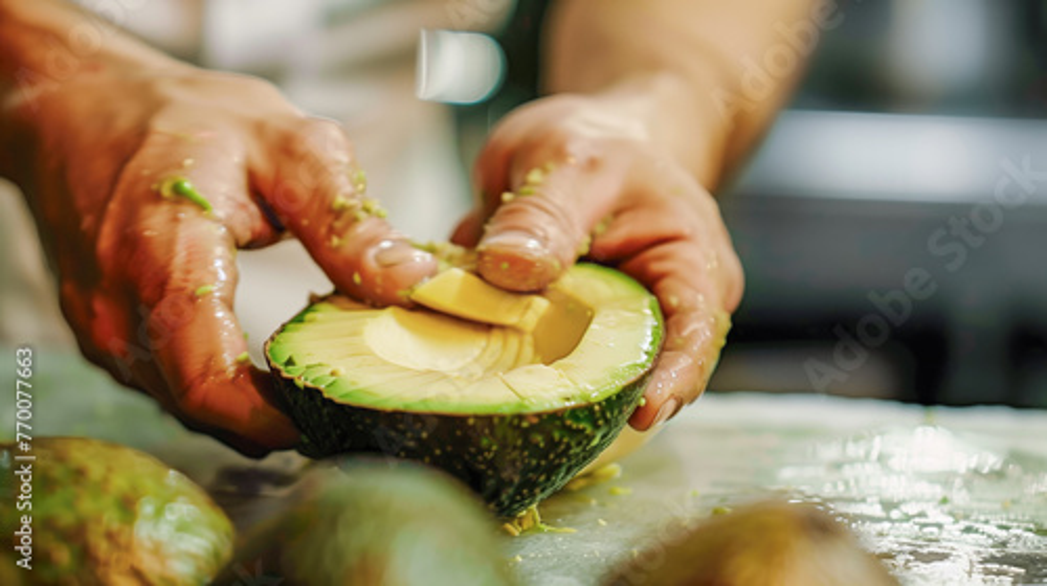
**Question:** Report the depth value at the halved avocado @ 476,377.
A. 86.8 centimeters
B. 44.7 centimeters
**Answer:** B

